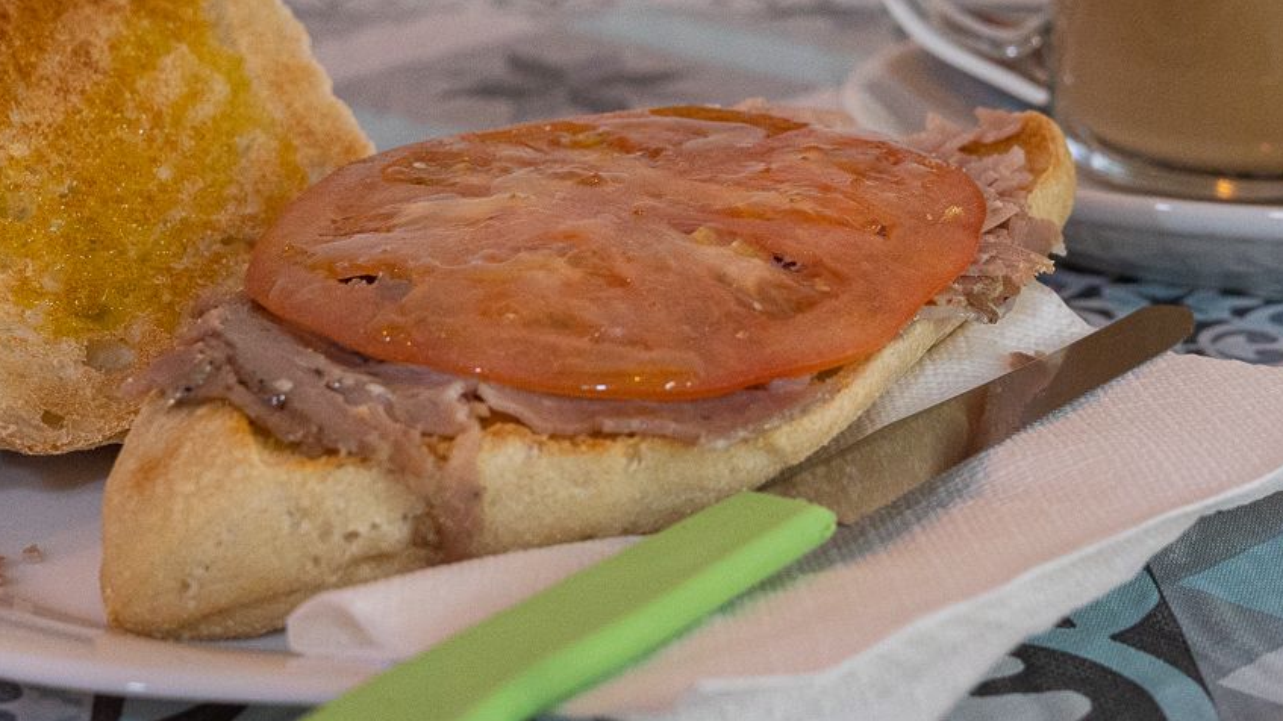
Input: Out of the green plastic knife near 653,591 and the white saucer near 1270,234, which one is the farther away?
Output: The white saucer is farther.
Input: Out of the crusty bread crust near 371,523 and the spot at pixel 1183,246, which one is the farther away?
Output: The spot at pixel 1183,246 is farther.
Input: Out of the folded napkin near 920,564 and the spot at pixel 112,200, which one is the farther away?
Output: The spot at pixel 112,200 is farther.
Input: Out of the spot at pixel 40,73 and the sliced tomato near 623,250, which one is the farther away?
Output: The spot at pixel 40,73 is farther.
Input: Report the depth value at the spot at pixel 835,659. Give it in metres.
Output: Estimated at 0.413m.
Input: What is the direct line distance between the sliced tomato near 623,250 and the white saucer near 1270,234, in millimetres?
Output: Just about 139mm.
